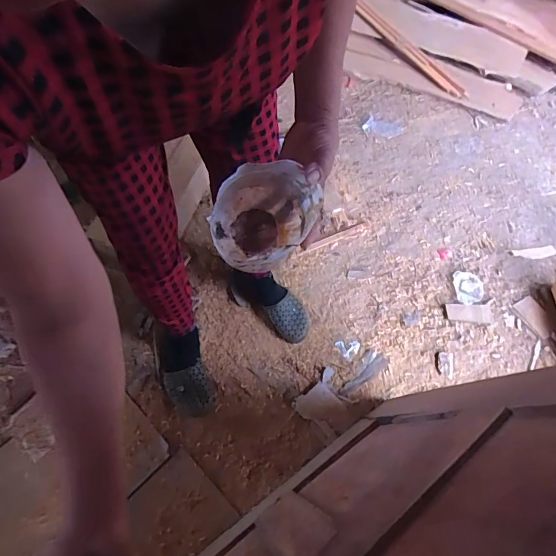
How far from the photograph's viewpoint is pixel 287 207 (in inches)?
21.81

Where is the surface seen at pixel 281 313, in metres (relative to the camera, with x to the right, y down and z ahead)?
(0.009, 0.090, 1.016)

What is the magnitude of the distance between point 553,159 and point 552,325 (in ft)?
2.239

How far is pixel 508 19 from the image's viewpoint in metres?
1.644

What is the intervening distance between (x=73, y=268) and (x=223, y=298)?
0.754 metres

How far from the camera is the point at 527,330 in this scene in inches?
41.11

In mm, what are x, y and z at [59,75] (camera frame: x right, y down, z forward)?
(-121, -112, 226)

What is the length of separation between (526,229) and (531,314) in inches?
11.81

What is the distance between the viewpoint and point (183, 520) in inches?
32.14

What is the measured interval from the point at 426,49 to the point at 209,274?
129.0 cm

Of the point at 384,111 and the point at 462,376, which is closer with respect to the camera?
the point at 462,376

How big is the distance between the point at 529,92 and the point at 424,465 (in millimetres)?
1640

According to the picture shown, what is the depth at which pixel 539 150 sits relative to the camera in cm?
142.7

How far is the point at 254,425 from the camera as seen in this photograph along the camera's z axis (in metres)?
0.926

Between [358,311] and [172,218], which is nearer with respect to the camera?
[172,218]

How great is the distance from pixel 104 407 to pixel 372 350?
29.70 inches

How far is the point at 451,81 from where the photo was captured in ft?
5.111

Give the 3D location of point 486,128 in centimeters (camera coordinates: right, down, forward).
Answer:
(75.4, -54.1, 147.7)

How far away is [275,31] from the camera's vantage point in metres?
0.293

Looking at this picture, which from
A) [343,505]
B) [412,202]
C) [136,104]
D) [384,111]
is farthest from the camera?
[384,111]

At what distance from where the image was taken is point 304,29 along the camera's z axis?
32.1 cm

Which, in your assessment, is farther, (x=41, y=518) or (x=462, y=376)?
(x=462, y=376)

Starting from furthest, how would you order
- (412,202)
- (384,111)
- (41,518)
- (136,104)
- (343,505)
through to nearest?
(384,111), (412,202), (41,518), (343,505), (136,104)
